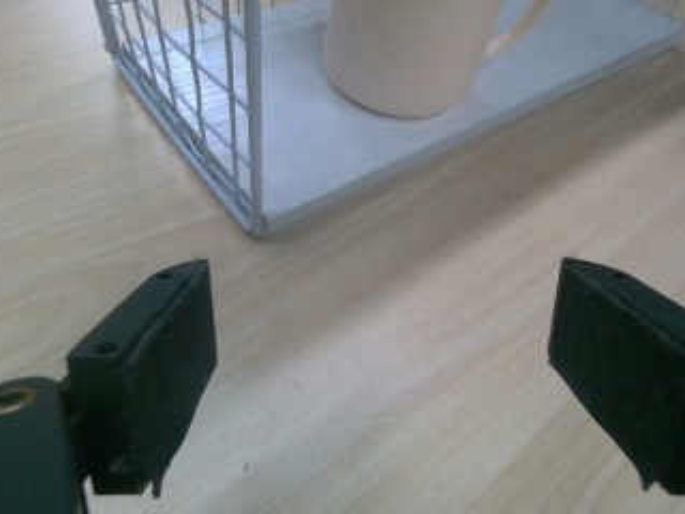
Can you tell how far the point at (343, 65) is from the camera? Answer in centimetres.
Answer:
23.4 cm
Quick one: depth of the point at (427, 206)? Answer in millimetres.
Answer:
234 mm
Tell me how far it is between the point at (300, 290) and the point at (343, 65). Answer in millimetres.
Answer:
119 mm
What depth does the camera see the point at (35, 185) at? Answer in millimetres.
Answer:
207 mm
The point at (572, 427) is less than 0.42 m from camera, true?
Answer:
Yes
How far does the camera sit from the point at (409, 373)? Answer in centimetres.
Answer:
17.8 cm
